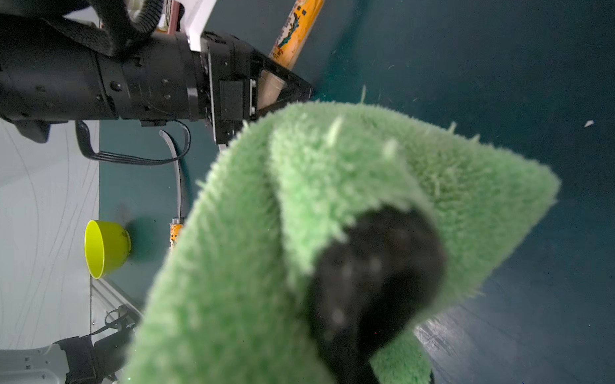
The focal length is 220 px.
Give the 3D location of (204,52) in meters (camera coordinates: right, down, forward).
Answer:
(-0.072, -0.091, 0.157)

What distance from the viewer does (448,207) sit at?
2.54 inches

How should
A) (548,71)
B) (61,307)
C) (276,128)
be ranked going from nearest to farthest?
(276,128) → (548,71) → (61,307)

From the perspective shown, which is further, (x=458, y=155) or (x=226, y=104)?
(x=226, y=104)

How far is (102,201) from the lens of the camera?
0.583 m

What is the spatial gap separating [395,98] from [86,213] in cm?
81.0

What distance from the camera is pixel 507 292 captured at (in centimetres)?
16.1

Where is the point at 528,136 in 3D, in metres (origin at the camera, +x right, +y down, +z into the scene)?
(0.159, -0.037, 0.155)

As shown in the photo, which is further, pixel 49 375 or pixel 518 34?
pixel 49 375

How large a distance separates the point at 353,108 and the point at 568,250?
19.0 centimetres

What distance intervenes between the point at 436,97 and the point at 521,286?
14.8 centimetres

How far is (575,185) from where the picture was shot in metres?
0.143

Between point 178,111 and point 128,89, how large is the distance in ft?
0.101

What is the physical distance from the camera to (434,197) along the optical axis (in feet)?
0.210

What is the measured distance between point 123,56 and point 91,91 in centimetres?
3.0

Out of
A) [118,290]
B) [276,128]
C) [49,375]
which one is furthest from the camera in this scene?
[118,290]

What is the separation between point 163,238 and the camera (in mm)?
420

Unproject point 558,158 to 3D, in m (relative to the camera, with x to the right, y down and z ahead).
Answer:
(0.172, -0.021, 0.147)

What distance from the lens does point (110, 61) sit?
14.1cm

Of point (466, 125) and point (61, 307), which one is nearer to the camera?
point (466, 125)

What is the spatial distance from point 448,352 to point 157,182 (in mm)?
489

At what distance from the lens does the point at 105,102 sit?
15.2 centimetres

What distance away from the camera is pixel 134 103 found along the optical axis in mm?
158
